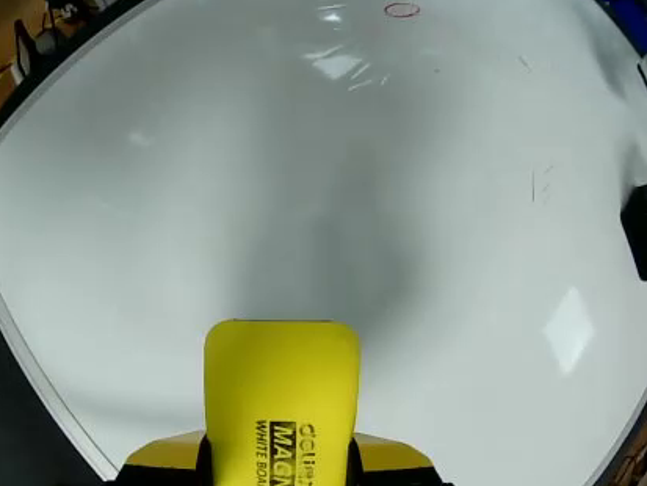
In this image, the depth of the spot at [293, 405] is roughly 8.5 cm.
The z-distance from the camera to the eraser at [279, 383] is 8.6 cm.
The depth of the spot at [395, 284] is 17.6 cm.
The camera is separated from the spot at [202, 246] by 16.9 cm.
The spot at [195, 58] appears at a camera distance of 18.8 cm.
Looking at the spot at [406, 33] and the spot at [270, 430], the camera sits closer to the spot at [270, 430].
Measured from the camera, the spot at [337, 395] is 8.7 cm away.
